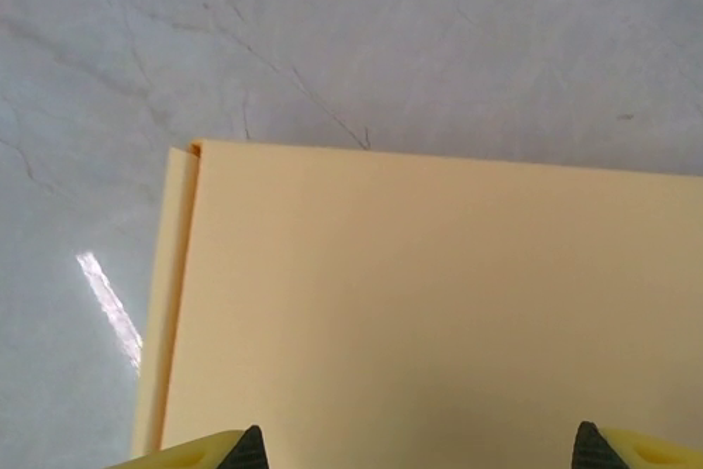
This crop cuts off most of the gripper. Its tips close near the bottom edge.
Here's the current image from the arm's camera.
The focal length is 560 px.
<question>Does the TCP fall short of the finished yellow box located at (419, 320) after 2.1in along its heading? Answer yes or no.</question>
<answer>No</answer>
